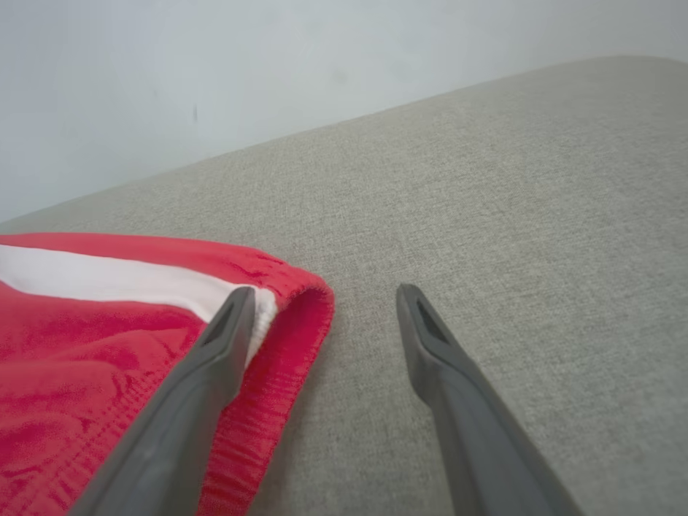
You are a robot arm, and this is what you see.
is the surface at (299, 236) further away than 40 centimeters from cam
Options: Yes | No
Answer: No
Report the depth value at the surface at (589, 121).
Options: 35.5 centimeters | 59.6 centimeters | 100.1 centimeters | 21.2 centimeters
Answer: 21.2 centimeters
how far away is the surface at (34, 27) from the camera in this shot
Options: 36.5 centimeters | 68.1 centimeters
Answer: 36.5 centimeters
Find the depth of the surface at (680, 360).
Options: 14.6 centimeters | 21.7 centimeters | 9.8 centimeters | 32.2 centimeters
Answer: 9.8 centimeters
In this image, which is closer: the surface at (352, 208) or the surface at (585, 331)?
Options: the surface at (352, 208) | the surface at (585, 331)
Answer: the surface at (585, 331)
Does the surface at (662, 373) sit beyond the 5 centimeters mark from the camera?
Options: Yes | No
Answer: Yes
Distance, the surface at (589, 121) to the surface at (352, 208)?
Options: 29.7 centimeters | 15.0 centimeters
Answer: 15.0 centimeters
